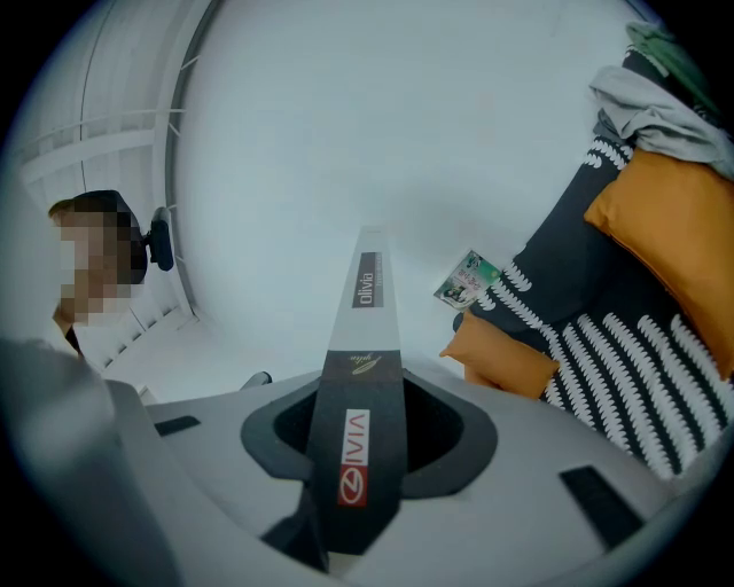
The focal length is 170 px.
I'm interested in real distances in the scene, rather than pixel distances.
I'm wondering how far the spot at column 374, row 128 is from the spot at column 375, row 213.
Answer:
roughly 27.2 cm
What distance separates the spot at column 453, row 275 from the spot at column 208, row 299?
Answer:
They're about 214.1 cm apart.
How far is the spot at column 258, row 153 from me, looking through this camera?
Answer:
Close to 55.4 cm.
